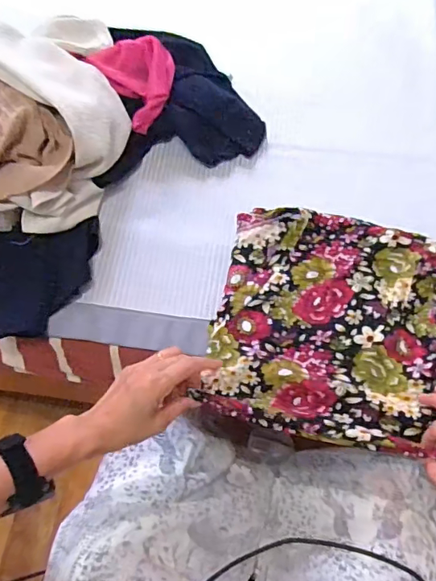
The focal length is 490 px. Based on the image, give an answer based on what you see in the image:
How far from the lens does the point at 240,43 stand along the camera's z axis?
811 millimetres

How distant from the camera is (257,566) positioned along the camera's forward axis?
1.813ft

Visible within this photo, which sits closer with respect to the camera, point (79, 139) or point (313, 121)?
point (79, 139)

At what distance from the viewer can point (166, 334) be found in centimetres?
62.8

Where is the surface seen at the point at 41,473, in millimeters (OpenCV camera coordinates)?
(-158, 164, 416)

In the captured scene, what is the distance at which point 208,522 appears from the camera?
57.2cm

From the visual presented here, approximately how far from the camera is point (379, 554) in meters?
0.503

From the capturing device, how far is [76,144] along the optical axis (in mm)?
617

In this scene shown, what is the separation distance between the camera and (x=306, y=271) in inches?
24.82

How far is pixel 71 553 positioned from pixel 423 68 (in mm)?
864

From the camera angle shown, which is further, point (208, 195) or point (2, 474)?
point (208, 195)

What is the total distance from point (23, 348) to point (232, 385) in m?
0.290

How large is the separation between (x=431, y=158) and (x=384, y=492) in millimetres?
490

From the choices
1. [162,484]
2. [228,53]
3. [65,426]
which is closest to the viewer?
[65,426]

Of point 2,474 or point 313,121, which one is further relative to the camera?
point 313,121

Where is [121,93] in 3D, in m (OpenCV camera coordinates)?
(-0.140, -0.281, 0.720)

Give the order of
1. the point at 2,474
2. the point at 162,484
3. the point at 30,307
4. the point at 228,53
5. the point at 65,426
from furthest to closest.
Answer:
the point at 228,53 > the point at 30,307 > the point at 162,484 > the point at 65,426 > the point at 2,474

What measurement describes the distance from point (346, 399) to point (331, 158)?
14.58 inches

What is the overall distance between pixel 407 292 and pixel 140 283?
338 millimetres

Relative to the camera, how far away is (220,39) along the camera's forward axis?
804 mm

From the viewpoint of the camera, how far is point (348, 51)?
2.765ft

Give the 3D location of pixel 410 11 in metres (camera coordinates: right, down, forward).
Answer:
(0.327, -0.472, 0.889)

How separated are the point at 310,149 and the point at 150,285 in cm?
31.9
